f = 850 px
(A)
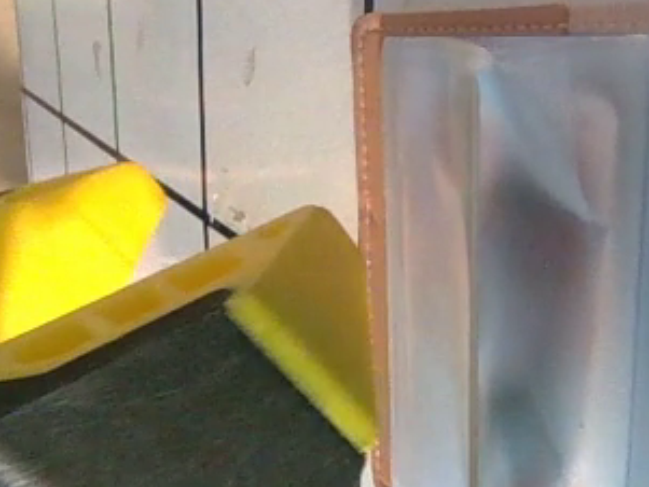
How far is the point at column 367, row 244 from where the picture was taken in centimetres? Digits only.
17.8
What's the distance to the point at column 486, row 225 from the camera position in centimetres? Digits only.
12.8
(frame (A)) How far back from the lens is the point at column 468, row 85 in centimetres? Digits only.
13.3
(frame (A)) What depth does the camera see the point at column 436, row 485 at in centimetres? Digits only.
16.6
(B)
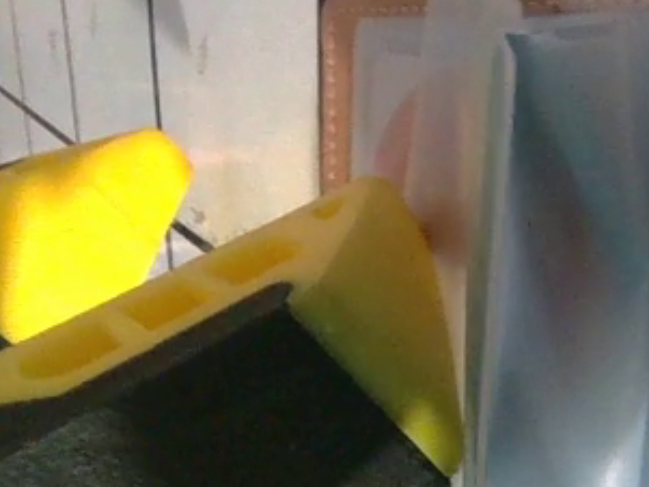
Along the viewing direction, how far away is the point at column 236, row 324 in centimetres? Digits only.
8.9
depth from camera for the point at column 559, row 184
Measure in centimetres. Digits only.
10.3
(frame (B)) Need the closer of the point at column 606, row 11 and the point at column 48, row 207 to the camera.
point at column 606, row 11
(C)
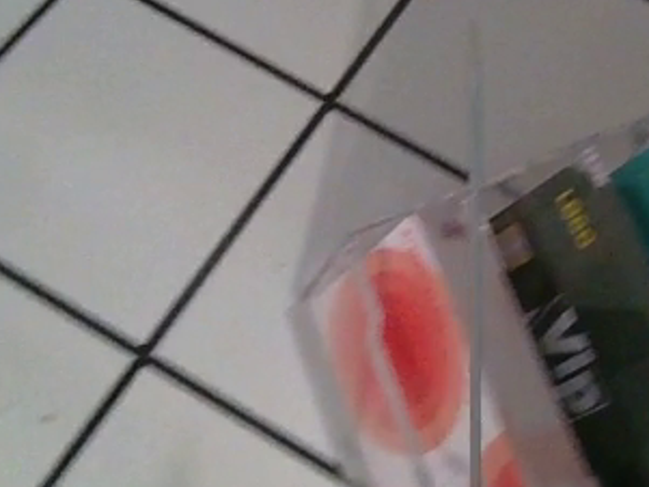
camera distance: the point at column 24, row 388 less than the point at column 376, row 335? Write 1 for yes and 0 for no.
0
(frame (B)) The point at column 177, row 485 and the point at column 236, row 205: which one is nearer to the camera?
point at column 177, row 485
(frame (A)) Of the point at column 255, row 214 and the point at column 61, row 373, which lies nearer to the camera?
point at column 61, row 373
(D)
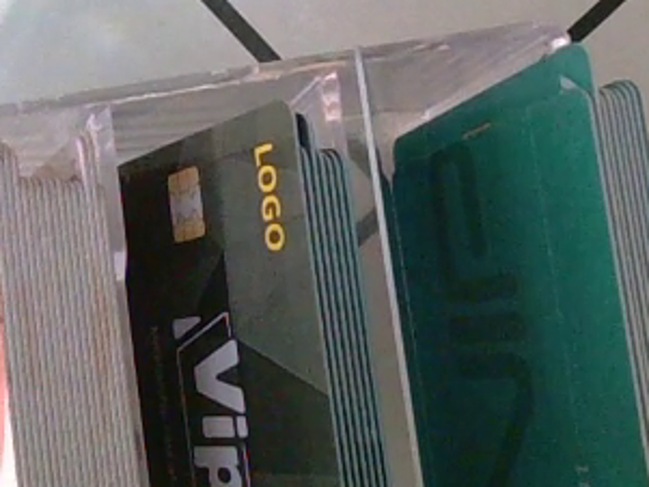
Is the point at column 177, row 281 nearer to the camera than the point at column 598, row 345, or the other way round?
point at column 598, row 345
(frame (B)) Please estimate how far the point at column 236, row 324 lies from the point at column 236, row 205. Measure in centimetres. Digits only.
12.6
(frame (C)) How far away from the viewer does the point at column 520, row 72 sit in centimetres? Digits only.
28.7
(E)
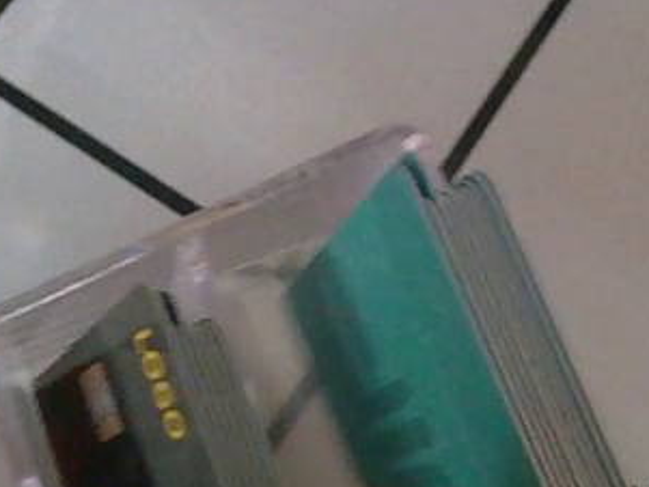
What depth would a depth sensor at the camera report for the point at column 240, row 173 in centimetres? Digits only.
17.8
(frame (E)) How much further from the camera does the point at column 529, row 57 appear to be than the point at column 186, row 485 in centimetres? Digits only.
6.2
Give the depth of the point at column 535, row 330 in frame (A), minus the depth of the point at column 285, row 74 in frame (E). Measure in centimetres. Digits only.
-5.7
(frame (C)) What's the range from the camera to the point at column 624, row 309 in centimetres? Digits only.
19.6
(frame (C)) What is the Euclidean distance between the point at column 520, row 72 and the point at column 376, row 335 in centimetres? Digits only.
12.1
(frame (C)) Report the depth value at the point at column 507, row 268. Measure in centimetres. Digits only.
21.0
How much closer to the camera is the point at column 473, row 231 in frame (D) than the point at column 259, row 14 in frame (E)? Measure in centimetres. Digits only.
6.7
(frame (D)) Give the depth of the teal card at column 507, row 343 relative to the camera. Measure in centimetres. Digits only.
11.3
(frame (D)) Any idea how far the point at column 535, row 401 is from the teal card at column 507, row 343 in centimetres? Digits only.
0.9
